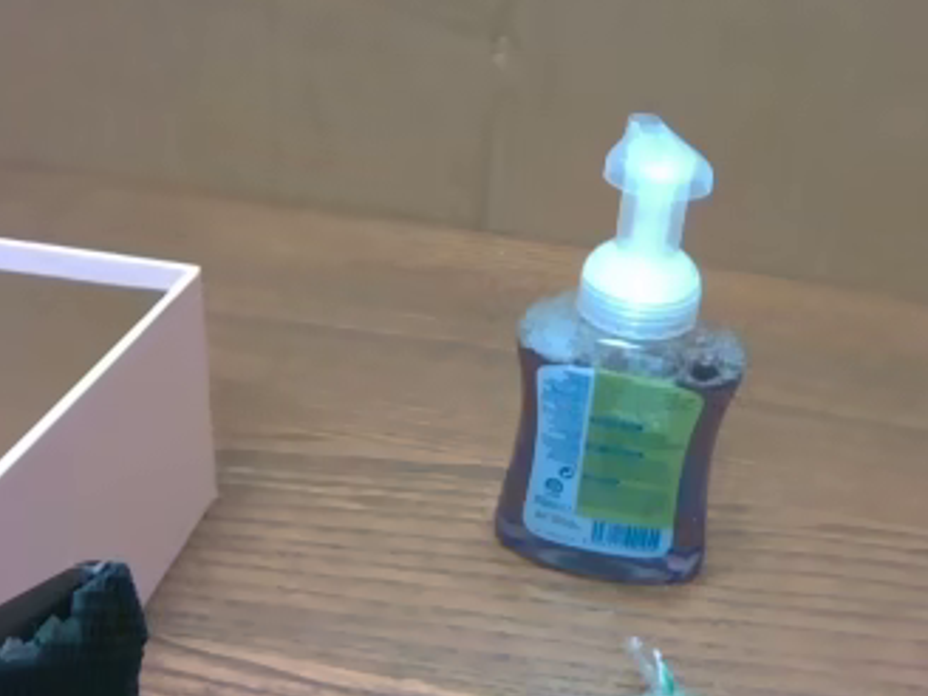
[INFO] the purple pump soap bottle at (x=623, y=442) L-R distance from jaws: 2.0 cm right
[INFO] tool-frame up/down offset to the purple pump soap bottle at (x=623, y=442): 11.6 cm down
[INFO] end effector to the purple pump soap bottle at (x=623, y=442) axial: 20.1 cm
